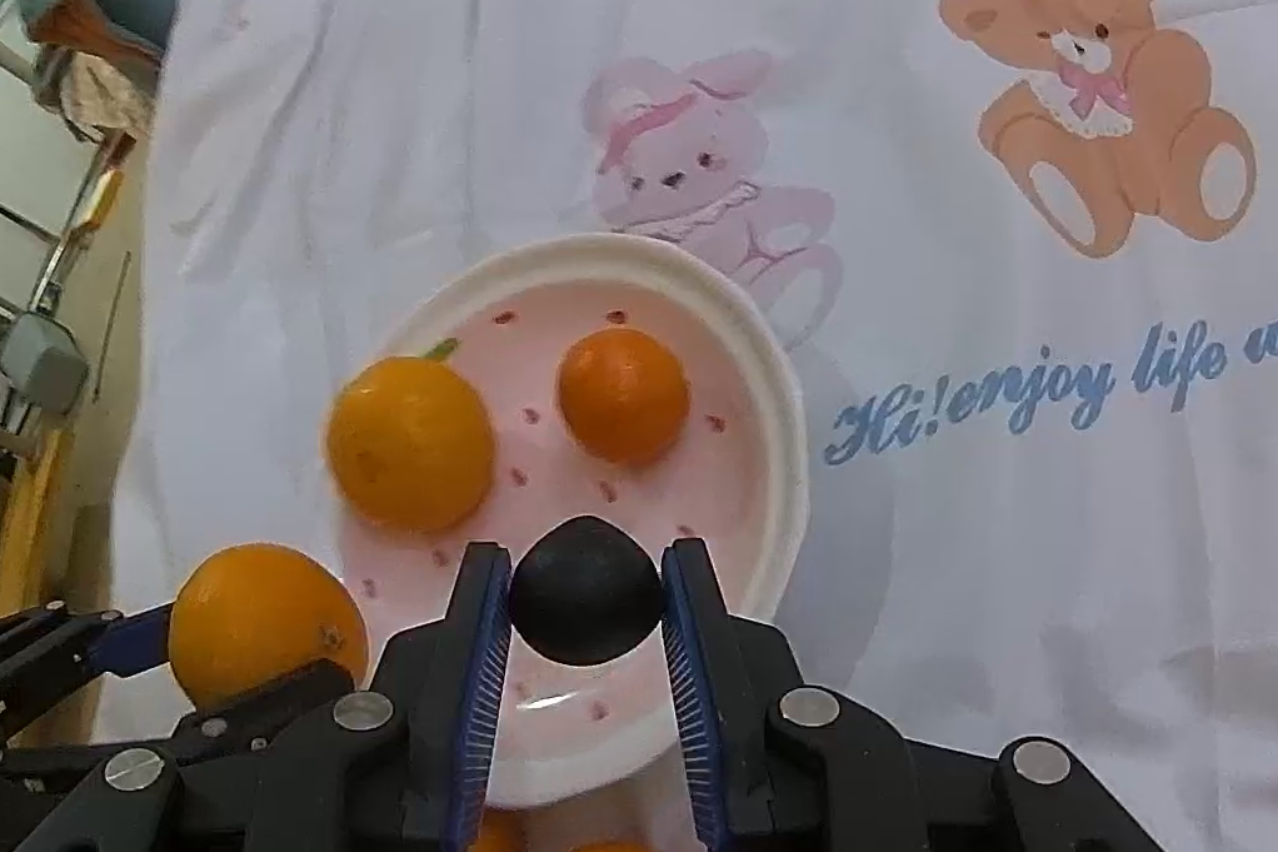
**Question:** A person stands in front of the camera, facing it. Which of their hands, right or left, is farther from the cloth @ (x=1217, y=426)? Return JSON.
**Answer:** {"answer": "right"}

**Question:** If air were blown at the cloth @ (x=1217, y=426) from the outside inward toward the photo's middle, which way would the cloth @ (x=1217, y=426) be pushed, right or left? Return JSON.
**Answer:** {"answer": "left"}

